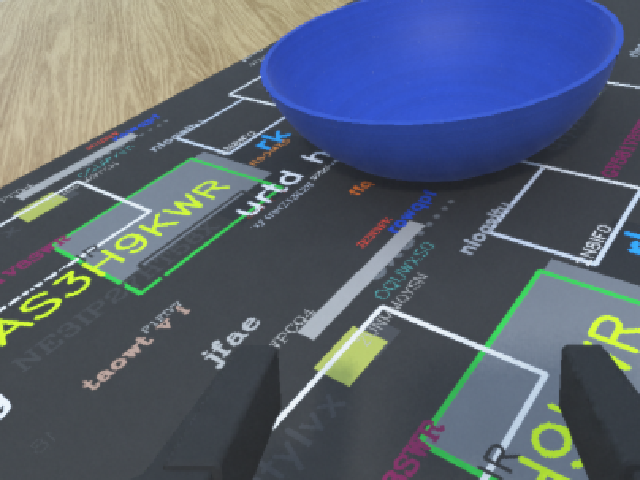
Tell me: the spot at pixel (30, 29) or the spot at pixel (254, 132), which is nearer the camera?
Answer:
The spot at pixel (254, 132), I think.
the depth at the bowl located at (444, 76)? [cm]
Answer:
Close to 36.4 centimetres.
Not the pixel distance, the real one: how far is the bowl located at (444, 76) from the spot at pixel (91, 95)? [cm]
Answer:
Close to 26.8 centimetres.
